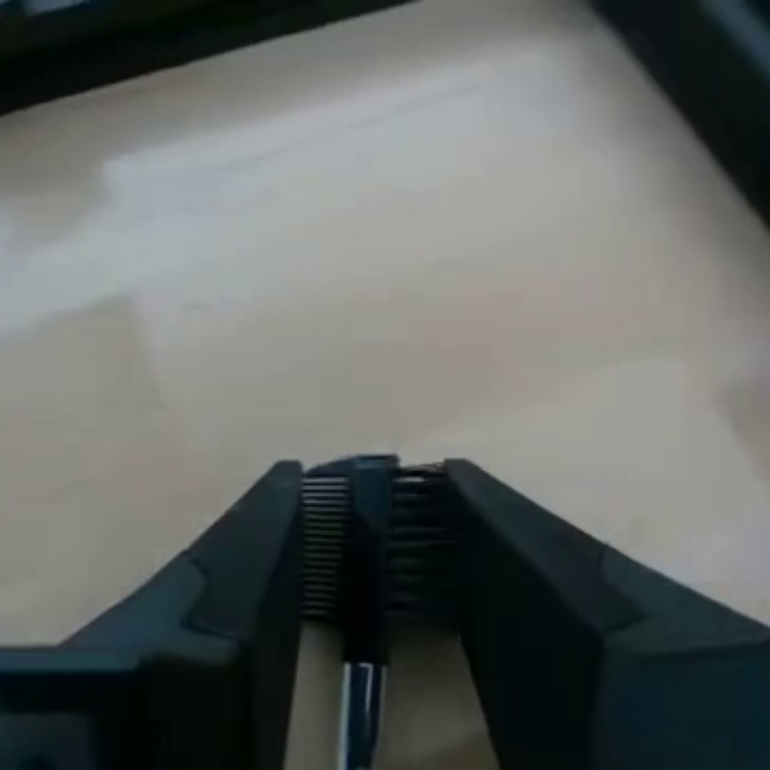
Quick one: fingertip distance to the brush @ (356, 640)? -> Something like 2.2 cm.
